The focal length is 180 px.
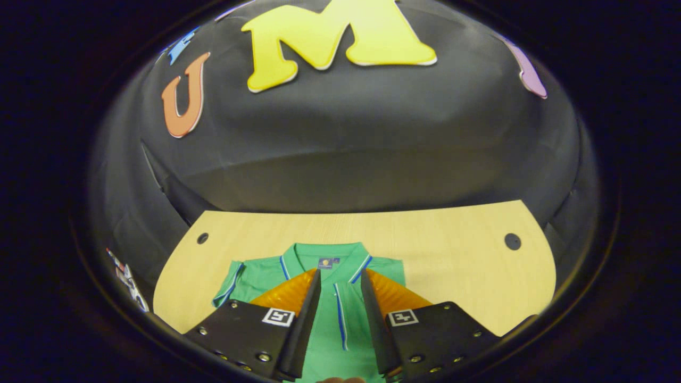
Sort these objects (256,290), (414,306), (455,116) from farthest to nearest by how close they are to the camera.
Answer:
(256,290)
(455,116)
(414,306)

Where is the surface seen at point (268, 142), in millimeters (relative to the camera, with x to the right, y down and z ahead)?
(-149, -126, 311)

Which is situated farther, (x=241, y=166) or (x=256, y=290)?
(x=241, y=166)

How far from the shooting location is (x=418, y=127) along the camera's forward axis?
245 mm

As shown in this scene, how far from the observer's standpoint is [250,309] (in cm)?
6.2

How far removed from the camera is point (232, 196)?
0.44 meters

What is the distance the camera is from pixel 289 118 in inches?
10.82

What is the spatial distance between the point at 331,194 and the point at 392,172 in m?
0.15

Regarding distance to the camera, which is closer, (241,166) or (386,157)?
(386,157)

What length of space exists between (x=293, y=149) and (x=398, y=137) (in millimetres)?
197

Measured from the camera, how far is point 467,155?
25.8 cm

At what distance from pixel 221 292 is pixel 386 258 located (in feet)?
1.17

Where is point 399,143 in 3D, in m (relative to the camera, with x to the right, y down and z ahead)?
(0.103, -0.105, 0.273)

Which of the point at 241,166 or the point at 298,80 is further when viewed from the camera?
the point at 241,166

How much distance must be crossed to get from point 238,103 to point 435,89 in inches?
15.06

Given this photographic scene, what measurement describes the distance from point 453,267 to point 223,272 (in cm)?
48.6

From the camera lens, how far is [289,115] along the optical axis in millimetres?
271

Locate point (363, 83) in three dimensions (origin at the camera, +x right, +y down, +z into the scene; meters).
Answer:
(0.037, -0.208, 0.216)

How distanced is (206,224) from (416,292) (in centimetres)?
65.2

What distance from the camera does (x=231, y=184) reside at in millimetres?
407

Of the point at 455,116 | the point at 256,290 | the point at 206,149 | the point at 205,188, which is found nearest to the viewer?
the point at 455,116

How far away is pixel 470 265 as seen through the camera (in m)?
0.22

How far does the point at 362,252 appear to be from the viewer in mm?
301
